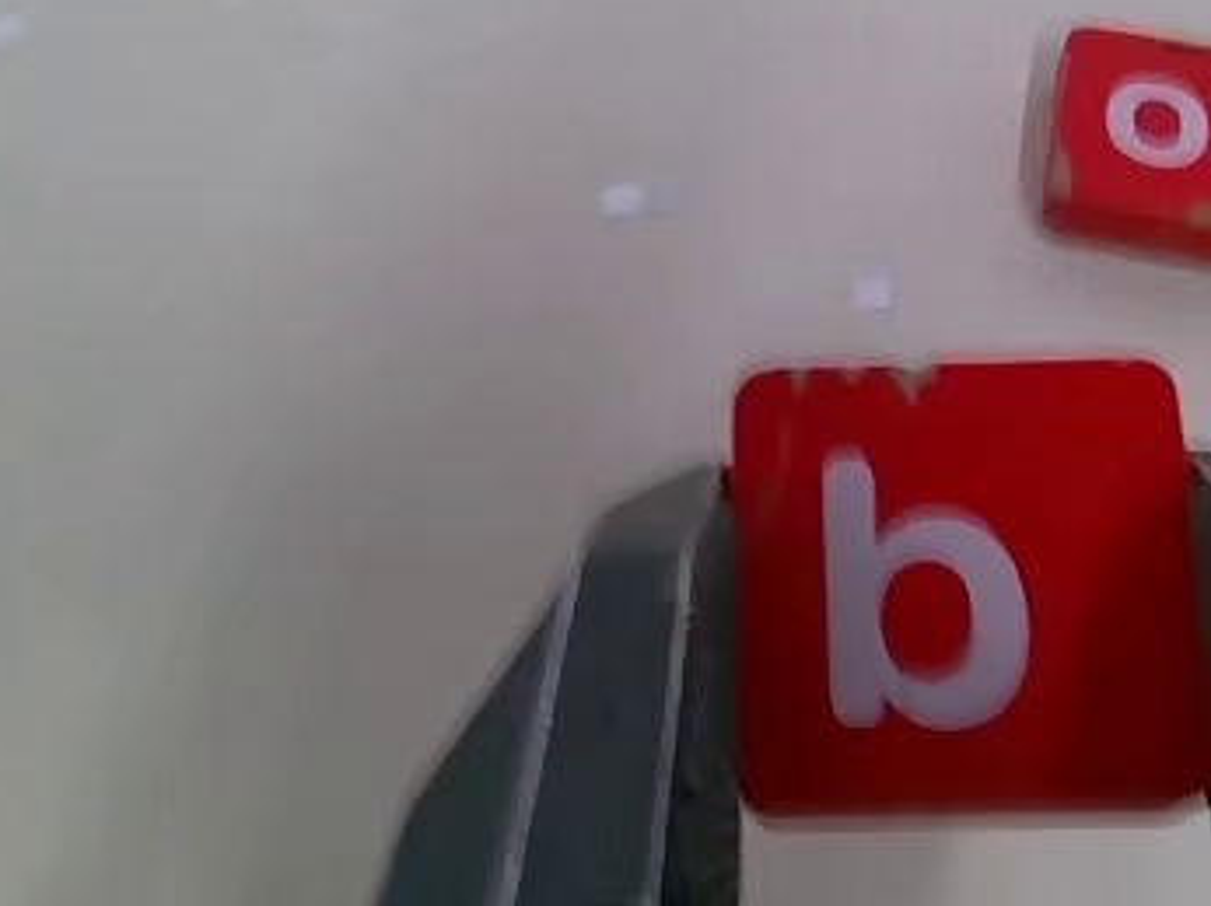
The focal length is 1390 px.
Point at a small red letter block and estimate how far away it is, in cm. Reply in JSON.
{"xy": [967, 582], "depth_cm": 9.6}
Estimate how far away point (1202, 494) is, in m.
0.09
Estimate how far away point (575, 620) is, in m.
0.08
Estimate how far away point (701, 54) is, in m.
0.17
